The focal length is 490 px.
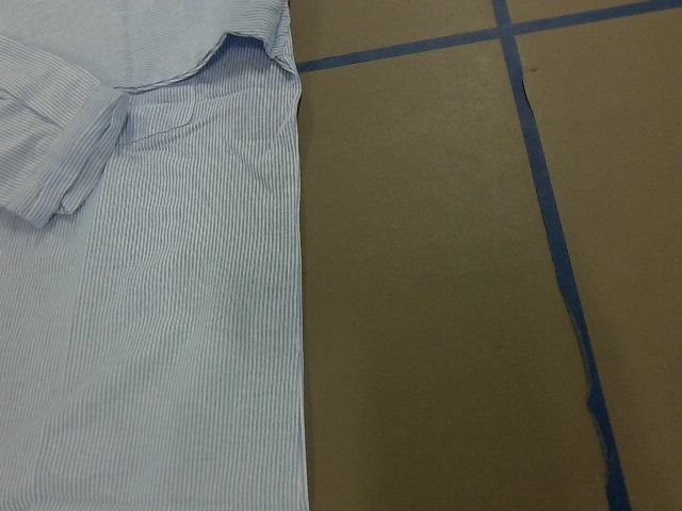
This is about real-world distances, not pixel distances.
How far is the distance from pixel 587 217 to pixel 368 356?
15.5cm

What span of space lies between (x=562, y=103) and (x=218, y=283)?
25.2cm

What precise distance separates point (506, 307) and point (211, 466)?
0.190m

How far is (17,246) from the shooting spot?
0.352 m

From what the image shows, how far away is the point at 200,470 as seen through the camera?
276 millimetres

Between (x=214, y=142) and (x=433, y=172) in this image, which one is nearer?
(x=433, y=172)

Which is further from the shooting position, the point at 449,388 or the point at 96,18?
the point at 96,18

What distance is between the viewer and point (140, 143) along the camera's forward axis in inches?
14.42

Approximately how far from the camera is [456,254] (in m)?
0.299

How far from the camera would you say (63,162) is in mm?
354

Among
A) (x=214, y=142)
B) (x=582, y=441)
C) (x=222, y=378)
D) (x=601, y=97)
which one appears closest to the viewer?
(x=582, y=441)

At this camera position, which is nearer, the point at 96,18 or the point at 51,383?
the point at 51,383

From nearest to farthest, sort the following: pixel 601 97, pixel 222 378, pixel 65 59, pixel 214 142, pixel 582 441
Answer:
1. pixel 582 441
2. pixel 222 378
3. pixel 601 97
4. pixel 214 142
5. pixel 65 59

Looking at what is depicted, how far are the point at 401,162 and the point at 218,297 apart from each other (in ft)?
0.483

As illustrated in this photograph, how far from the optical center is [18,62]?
403mm

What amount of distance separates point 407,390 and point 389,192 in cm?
12.5

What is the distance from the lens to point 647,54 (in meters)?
0.326

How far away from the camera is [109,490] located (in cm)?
28.1

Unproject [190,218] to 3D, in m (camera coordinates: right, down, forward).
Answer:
(-0.104, -0.024, 0.337)

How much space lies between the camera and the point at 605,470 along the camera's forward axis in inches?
9.73

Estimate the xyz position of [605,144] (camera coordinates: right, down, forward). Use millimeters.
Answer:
(165, -69, 308)

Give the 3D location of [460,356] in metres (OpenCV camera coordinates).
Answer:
(0.067, 0.058, 0.278)

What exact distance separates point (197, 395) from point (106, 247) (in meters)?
0.126
